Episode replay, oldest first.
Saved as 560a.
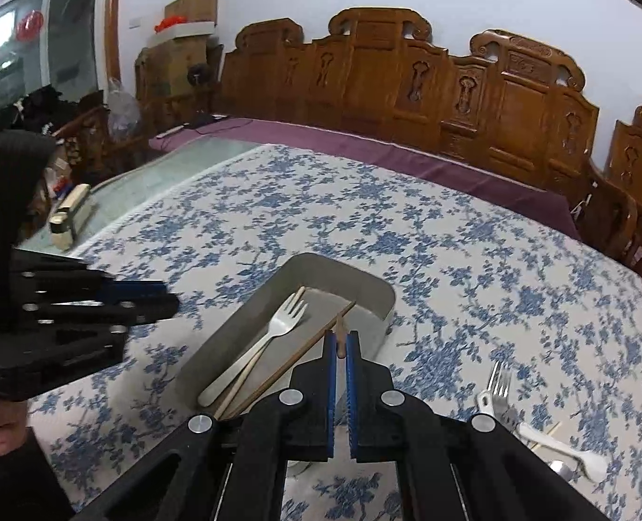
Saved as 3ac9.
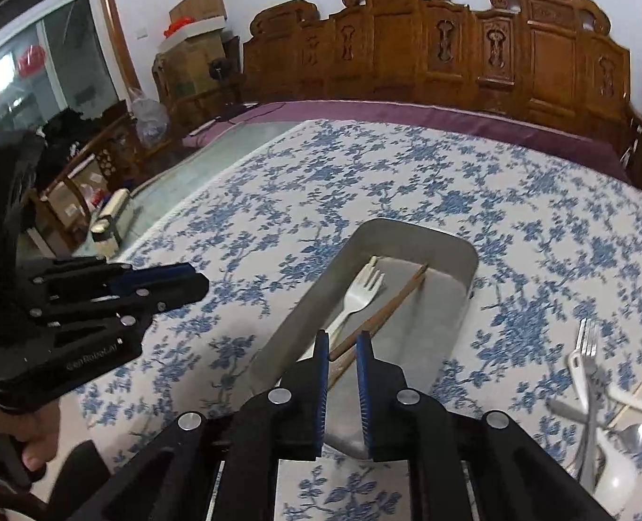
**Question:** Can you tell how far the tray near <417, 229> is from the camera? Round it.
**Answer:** Depth: 11 inches.

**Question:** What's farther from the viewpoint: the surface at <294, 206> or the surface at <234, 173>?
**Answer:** That's the surface at <234, 173>.

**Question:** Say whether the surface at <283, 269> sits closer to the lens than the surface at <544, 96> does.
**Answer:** Yes.

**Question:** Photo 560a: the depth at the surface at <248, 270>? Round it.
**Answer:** It's 15 inches away.

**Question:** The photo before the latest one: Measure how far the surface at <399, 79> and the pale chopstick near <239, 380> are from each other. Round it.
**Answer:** Somewhere around 52 inches.

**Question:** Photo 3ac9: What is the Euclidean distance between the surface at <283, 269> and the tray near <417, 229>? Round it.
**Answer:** It comes to 6 inches.

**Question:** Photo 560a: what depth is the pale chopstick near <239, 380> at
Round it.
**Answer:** Depth: 10 inches.

